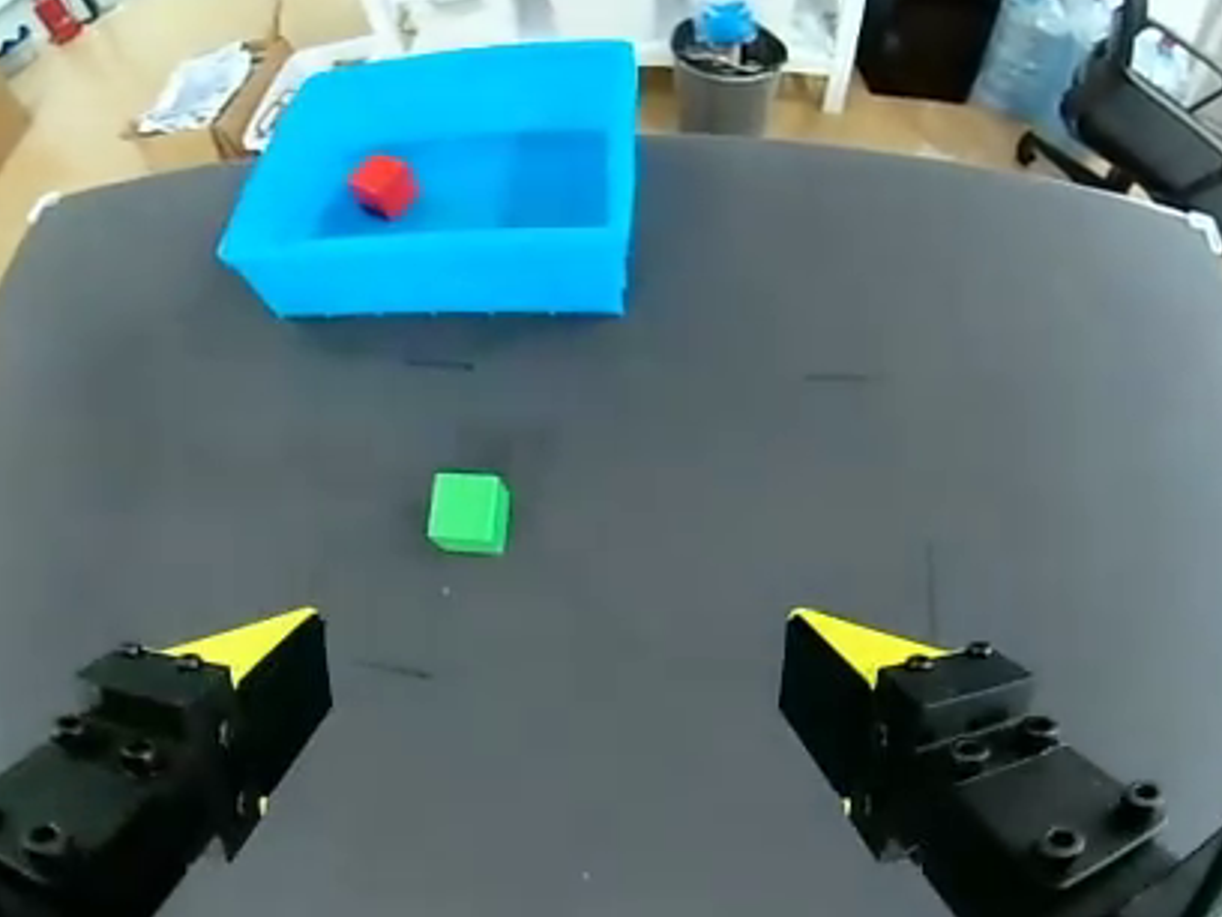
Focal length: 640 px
### Point to the green cube.
[465, 513]

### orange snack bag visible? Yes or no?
no

### Locate any box with one point.
[420, 268]

